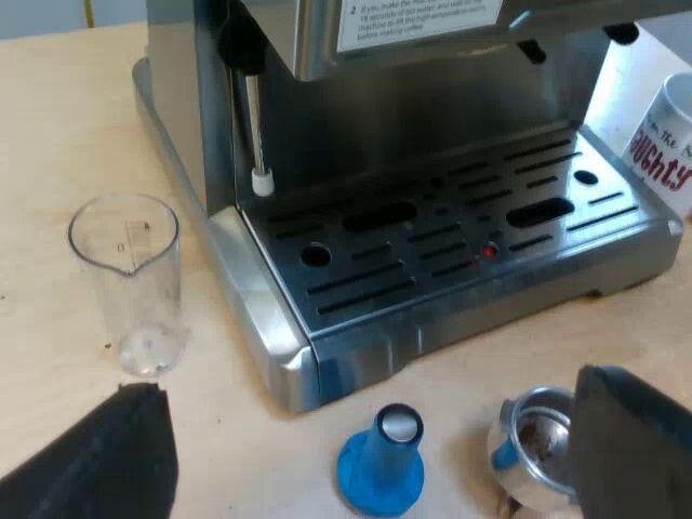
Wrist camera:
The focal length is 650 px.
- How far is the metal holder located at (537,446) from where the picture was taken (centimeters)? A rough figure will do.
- Maybe 36 centimeters.
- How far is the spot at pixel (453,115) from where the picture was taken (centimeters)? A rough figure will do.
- Maybe 46 centimeters.
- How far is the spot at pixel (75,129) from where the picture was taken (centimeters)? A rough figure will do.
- Maybe 53 centimeters.
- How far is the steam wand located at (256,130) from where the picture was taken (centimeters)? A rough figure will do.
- Maybe 37 centimeters.
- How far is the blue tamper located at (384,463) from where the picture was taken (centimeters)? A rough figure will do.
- Maybe 34 centimeters.
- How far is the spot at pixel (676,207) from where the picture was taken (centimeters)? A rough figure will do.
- Maybe 55 centimeters.
